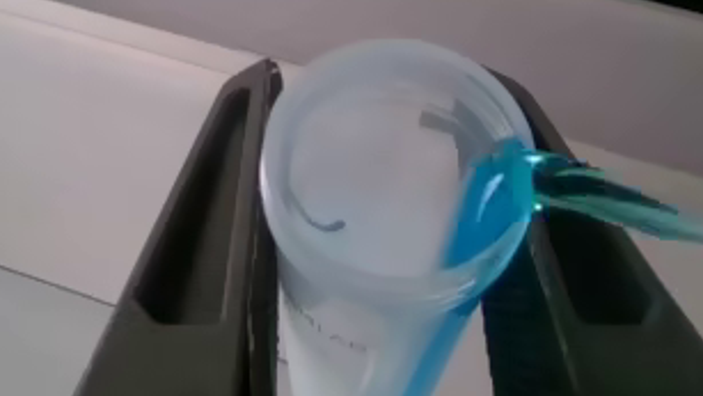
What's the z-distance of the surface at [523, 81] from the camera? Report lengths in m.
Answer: It's 1.02 m away.
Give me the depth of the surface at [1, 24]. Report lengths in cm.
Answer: Somewhere near 85 cm.
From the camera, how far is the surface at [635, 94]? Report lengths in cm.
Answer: Close to 100 cm.
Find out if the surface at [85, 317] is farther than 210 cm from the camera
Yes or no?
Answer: No.
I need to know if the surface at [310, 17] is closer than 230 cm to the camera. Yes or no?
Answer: Yes.
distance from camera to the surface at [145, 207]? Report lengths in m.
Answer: Somewhere near 0.98 m.
